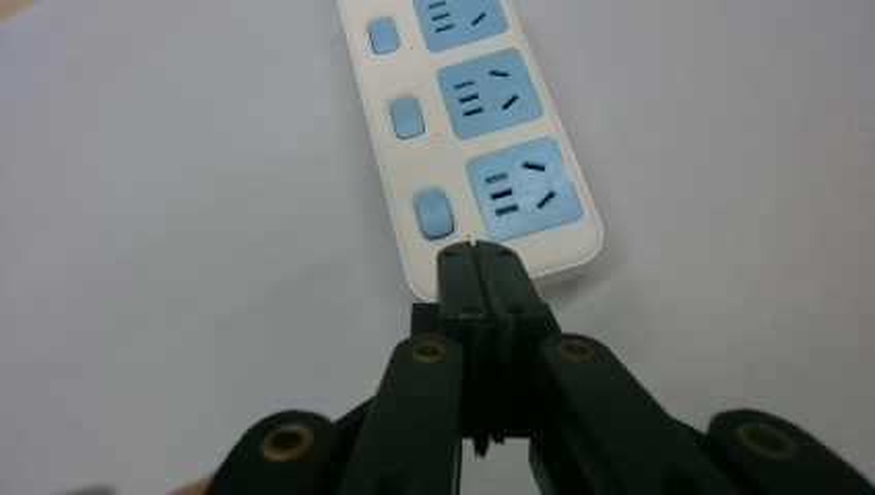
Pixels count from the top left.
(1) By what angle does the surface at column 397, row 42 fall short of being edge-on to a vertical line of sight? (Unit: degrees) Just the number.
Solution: 89
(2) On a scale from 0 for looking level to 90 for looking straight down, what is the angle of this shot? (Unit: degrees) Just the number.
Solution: 72
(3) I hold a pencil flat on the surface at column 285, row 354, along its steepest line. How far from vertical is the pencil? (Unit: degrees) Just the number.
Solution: 90
